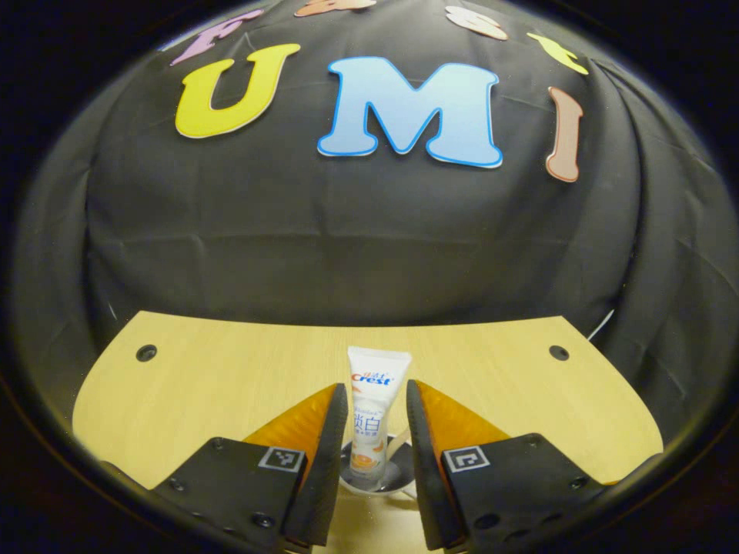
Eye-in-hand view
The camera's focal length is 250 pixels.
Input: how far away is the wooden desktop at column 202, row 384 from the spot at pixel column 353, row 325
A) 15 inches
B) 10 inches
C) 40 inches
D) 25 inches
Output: A)
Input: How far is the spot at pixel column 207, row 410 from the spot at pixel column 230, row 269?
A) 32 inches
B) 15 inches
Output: B)
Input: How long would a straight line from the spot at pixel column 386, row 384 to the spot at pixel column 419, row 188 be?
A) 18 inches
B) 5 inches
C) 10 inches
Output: A)
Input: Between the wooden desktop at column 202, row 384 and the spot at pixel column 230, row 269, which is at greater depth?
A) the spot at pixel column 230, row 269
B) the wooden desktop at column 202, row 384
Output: A)
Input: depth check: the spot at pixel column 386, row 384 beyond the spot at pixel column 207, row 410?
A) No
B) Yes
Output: A)
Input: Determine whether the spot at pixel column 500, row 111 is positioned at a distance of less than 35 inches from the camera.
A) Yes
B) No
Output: A)
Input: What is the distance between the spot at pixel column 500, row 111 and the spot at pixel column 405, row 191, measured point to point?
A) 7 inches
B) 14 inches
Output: B)
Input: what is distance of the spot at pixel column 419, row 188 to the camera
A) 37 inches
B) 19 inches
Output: B)
